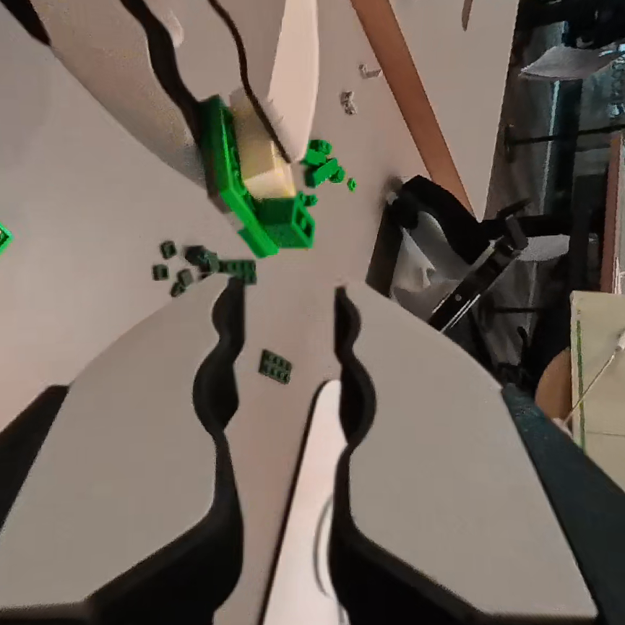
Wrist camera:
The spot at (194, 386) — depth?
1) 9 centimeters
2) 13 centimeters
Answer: 1
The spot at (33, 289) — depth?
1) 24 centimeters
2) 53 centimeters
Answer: 1
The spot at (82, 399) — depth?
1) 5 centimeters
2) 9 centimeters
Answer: 2
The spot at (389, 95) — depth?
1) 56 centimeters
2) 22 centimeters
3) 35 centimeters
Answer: 1
